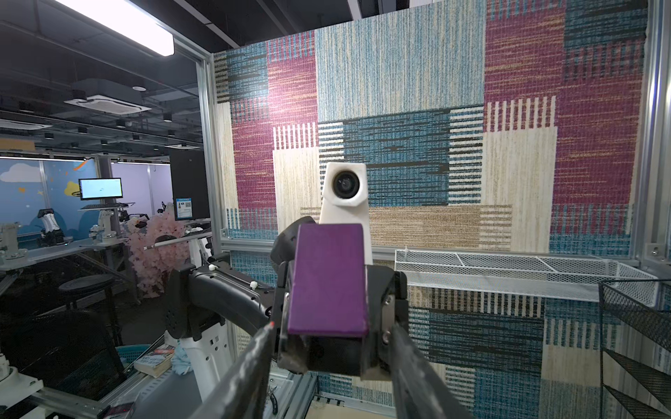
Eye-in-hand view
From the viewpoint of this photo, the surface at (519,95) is 20.0 in away.
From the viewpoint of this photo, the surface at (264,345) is 3.2 in away.
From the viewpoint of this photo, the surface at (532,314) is 21.8 in away.
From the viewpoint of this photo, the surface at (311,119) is 25.0 in away.
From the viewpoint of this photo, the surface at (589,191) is 19.6 in away.
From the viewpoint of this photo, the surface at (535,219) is 20.8 in away.
